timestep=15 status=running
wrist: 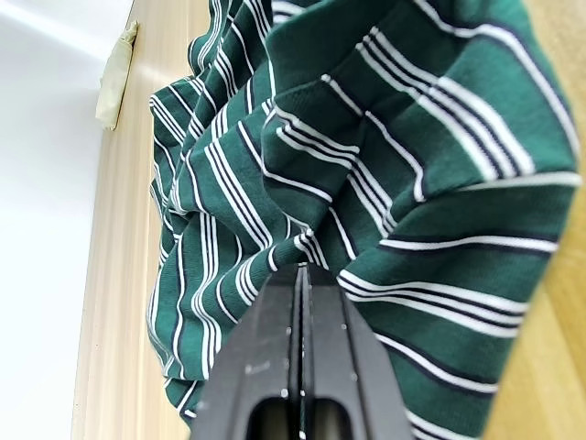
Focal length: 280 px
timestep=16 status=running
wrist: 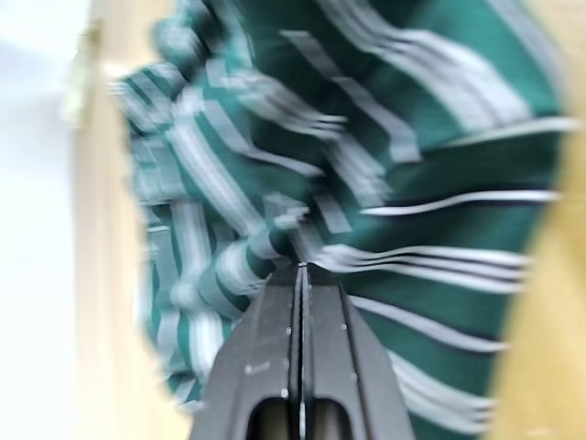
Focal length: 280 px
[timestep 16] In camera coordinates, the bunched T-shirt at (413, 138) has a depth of 3.7 inches.
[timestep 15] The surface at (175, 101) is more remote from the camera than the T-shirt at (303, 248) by 4.3 inches.
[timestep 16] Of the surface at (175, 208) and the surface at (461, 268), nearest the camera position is the surface at (461, 268).
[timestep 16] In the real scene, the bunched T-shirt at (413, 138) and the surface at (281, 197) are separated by 2.2 inches, point to point.
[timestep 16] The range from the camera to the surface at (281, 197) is 4.7 inches.
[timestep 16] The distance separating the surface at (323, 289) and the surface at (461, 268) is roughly 1.9 inches.
